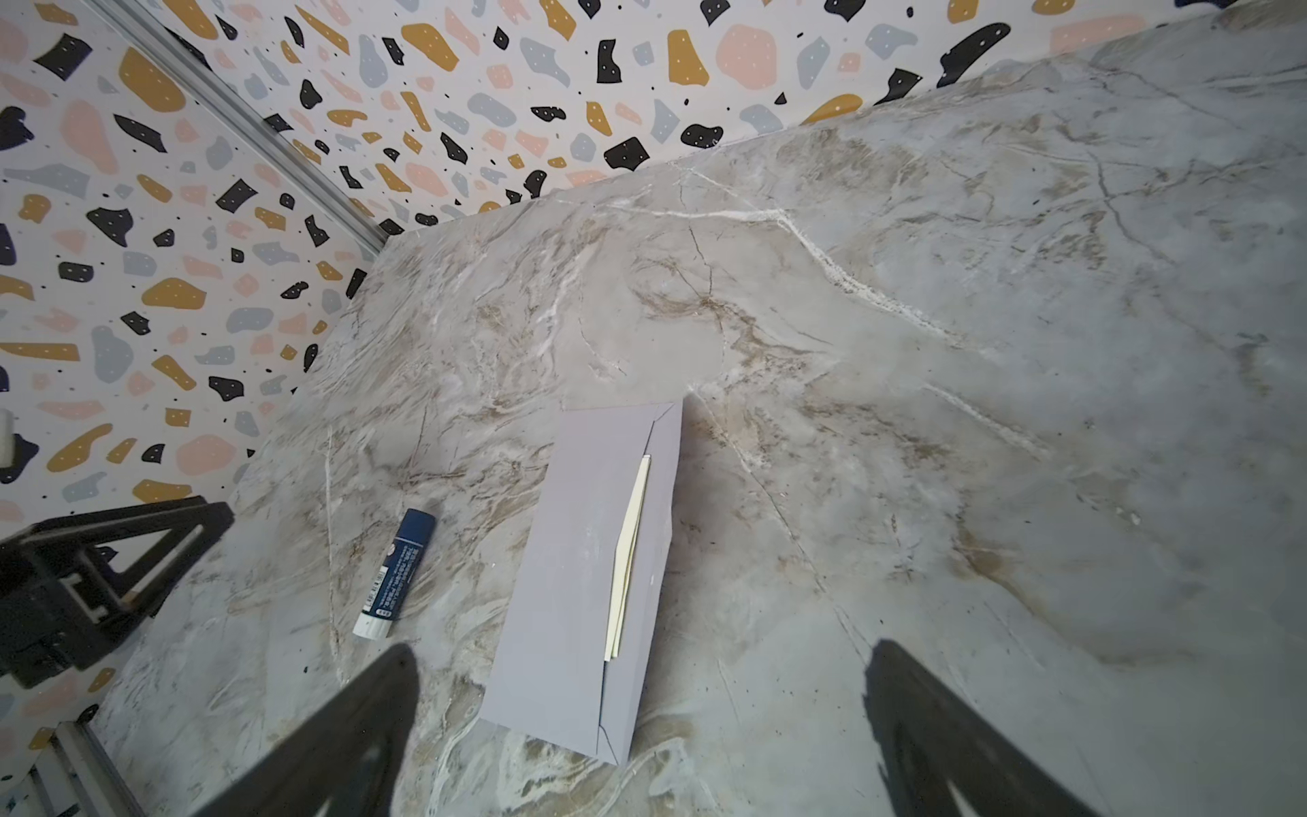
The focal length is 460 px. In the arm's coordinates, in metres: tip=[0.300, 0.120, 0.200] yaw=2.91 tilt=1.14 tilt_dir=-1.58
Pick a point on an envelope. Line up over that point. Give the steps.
Envelope: pixel (560, 693)
Spot straight below the gripper: (801, 716)
Offset right in the image: about -0.146 m
Offset up in the image: about 0.017 m
Image right, in the arm's axes = (cos(yaw), sin(yaw)) = (cos(2.91), sin(2.91)) = (-0.973, 0.230)
Image up, in the arm's axes = (-sin(yaw), cos(yaw)) = (-0.230, -0.973)
Move = offset right * image right + offset up * image up = -0.146 * (-0.973, 0.230) + 0.017 * (-0.230, -0.973) = (0.138, -0.050) m
New position = tip + move = (0.300, 0.120) + (0.138, -0.050) = (0.438, 0.070) m
Distance to move = sqrt(0.138^2 + (-0.050)^2) = 0.147 m
Lined up already (within 0.02 m)? 0.147 >= 0.02, so no
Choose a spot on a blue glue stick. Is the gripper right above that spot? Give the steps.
Blue glue stick: pixel (415, 532)
Spot straight below the gripper: (801, 716)
Offset right in the image: about -0.294 m
Offset up in the image: about 0.135 m
Image right, in the arm's axes = (cos(yaw), sin(yaw)) = (cos(2.91), sin(2.91)) = (-0.973, 0.230)
Image up, in the arm's axes = (-sin(yaw), cos(yaw)) = (-0.230, -0.973)
Move = offset right * image right + offset up * image up = -0.294 * (-0.973, 0.230) + 0.135 * (-0.230, -0.973) = (0.255, -0.199) m
New position = tip + move = (0.300, 0.120) + (0.255, -0.199) = (0.555, -0.079) m
Distance to move = sqrt(0.255^2 + (-0.199)^2) = 0.323 m
Lined up (within 0.02 m)? 0.323 >= 0.02, so no
